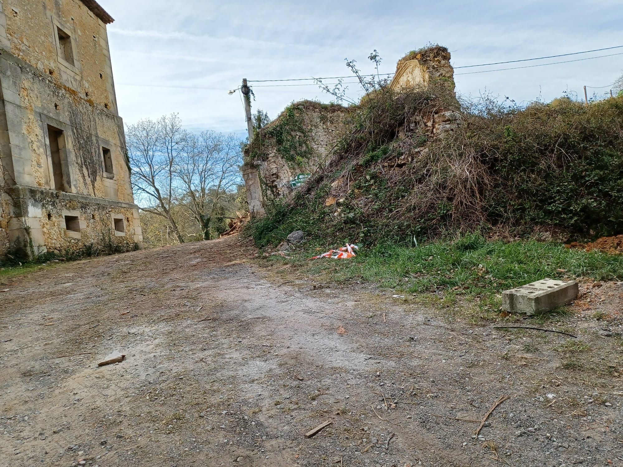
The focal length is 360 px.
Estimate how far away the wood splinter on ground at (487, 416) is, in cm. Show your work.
Edges: (506, 395), (473, 436)
Physical span: about 29.4 cm
Apparent span = sqrt((506 - 473)^2 + (436 - 395)^2) = 53 px
Depth = focal length * physical span / apparent span = 360 * 29.4 / 53 = 199.7 cm
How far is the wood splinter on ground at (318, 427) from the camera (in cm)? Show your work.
Edges: (305, 437), (331, 420)
Physical span: about 16.3 cm
Apparent span = sqrt((331 - 305)^2 + (437 - 420)^2) = 31 px
Depth = focal length * physical span / apparent span = 360 * 16.3 / 31 = 189.3 cm
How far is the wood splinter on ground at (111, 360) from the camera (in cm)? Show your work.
Edges: (97, 364), (125, 357)
Physical span: about 22.6 cm
Apparent span = sqrt((125 - 97)^2 + (364 - 357)^2) = 29 px
Depth = focal length * physical span / apparent span = 360 * 22.6 / 29 = 280.6 cm
